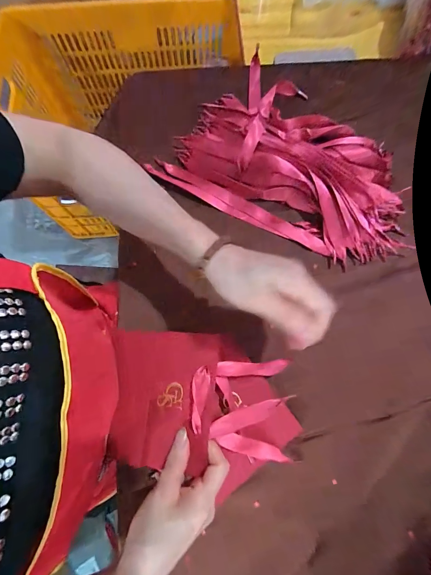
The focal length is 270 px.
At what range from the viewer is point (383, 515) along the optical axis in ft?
0.98

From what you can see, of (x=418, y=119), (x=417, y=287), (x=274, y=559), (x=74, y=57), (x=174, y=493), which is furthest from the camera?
(x=74, y=57)

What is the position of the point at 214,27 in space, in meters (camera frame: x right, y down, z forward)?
(-0.003, -0.747, 0.764)

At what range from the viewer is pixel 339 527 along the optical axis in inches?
11.58

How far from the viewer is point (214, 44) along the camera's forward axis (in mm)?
807

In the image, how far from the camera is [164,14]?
2.408ft

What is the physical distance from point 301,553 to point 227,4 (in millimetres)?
1112

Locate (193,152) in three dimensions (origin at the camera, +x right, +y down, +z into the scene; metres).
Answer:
(-0.032, -0.202, 0.398)

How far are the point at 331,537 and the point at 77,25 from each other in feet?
3.91

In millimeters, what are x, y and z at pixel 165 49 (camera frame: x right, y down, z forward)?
(-155, -740, 827)

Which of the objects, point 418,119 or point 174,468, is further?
point 418,119

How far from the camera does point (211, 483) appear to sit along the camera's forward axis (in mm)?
238

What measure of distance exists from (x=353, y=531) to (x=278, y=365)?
0.633 feet

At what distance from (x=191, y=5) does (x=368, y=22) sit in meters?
0.45

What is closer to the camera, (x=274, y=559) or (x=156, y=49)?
(x=274, y=559)

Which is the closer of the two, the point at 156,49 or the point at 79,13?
the point at 79,13

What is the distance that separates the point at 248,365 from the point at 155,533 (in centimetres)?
16.8

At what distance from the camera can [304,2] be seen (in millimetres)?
587

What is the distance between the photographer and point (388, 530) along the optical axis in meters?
0.29

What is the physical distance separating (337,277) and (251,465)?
267 millimetres

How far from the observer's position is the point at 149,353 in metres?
0.32

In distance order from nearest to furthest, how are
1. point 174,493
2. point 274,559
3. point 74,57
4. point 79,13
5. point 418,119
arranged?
1. point 174,493
2. point 274,559
3. point 418,119
4. point 79,13
5. point 74,57

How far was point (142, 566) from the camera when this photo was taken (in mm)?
208
